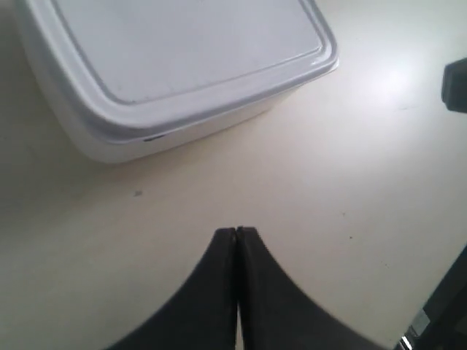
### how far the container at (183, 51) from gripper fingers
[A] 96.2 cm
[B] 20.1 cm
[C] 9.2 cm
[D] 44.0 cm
C

